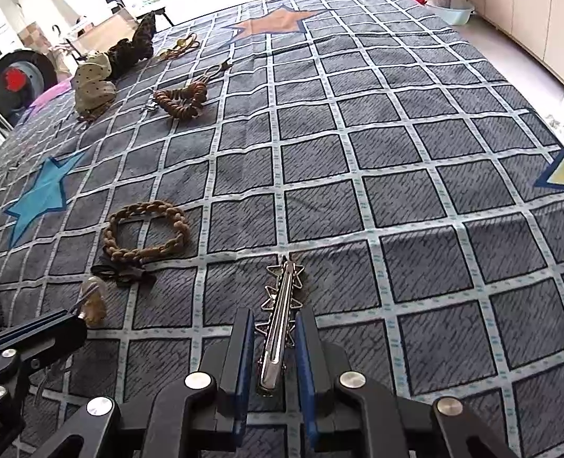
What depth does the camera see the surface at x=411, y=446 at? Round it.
Roughly 0.06 metres.
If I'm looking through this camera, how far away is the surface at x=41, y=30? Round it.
Roughly 1.35 metres.
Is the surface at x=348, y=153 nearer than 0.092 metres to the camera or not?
No.
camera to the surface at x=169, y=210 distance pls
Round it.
Roughly 0.18 metres.
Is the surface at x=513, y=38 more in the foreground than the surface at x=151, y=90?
No.
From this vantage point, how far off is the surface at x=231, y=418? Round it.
Roughly 0.07 metres.
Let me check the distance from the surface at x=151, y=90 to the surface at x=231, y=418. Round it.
Roughly 0.34 metres.
